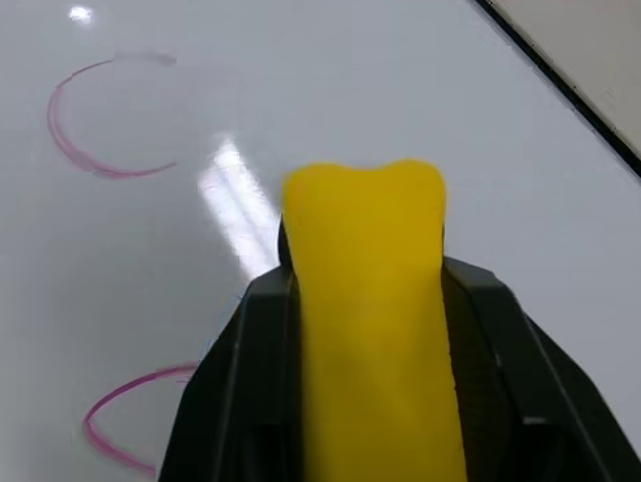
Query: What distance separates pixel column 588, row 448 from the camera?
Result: About 6.1 cm.
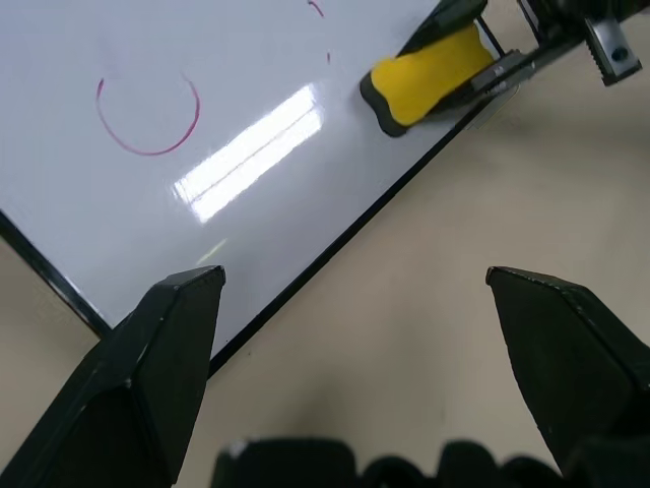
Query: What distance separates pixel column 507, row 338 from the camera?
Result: About 9.8 cm.
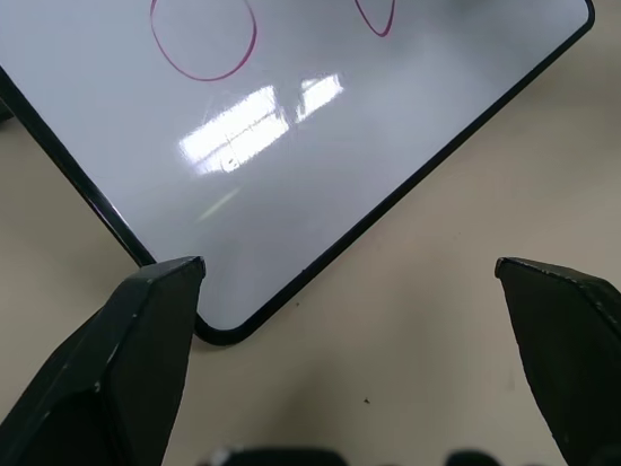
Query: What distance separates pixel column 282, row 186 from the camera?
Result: About 17.0 cm.
